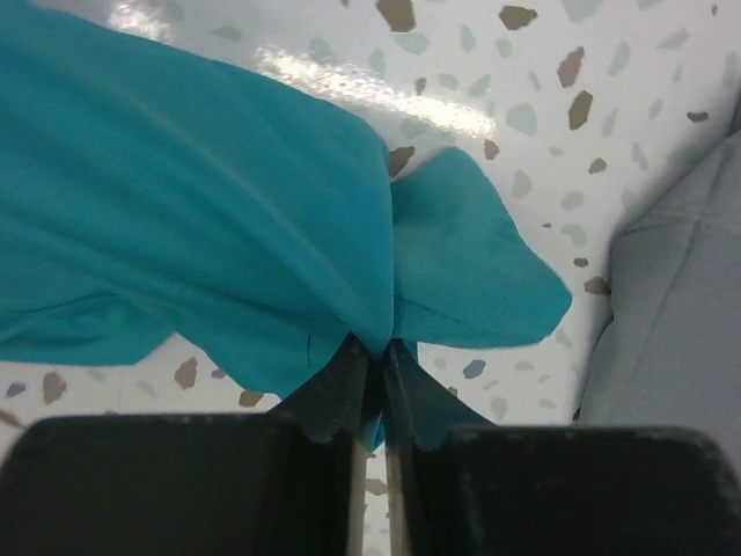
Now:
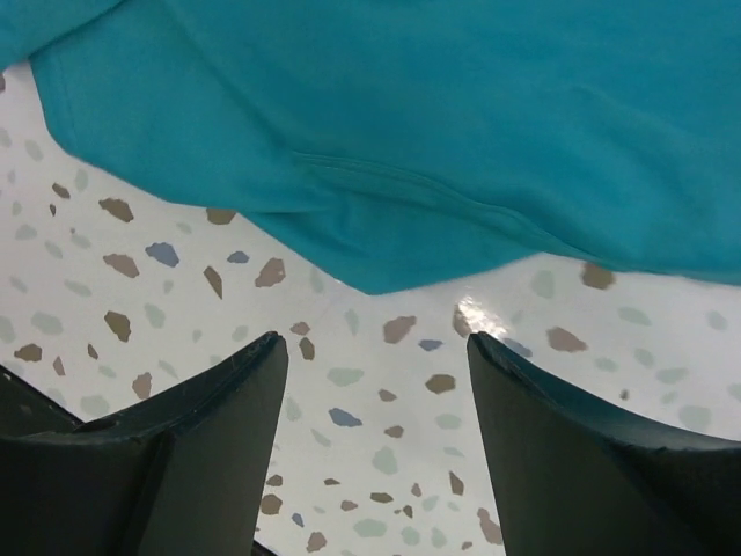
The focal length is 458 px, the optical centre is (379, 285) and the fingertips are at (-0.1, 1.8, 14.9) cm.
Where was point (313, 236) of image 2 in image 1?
[51, 344]
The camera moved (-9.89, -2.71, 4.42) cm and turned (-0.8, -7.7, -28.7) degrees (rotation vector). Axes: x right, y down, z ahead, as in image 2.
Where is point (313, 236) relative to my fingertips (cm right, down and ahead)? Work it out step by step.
Match in image 1: (51, 344)
Lens distortion: small
With the camera's turn undone = (51, 344) rotated by (0.8, 7.7, 28.7) degrees = (146, 196)
Shift in x = 146 - 313 = -167 px
Pixels from centre = 146 - 379 = -233 px
Depth = (focal length × move right - pixels from centre × move ahead) / shift = (458 × (-9.89) - (-233) × 4.42) / (-167) = (-4529.62 - (-1029.86)) / (-167) = -3499.76 / (-167) = 21.0 cm
Right of the camera = (x - centre x) × depth / focal length = (313 - 379) × 21.0 / 458 = -3.0 cm
Down from the camera = (y - centre y) × depth / focal length = (236 - 285) × 21.0 / 458 = -2.2 cm
From the fingertips = (right, down, depth) - fingertips = (-3.0, -2.2, 21.0) - (-0.1, 1.8, 14.9) = (-2.9, -4.0, 6.1) cm
Between the fingers? no
